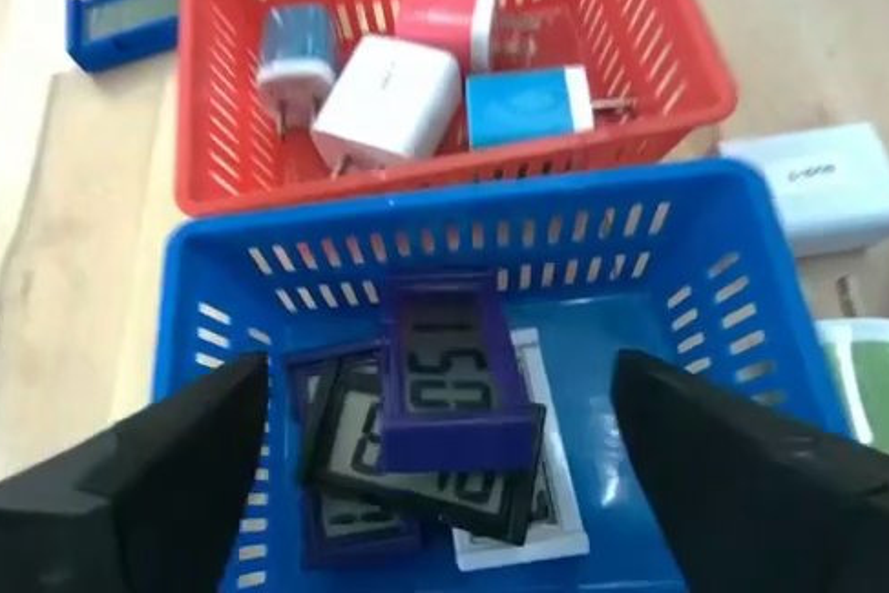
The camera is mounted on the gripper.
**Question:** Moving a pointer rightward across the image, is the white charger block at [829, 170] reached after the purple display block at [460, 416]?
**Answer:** yes

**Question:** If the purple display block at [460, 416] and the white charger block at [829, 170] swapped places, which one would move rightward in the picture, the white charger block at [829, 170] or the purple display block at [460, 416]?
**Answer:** the purple display block

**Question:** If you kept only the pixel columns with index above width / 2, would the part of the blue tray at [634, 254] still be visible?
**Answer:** yes

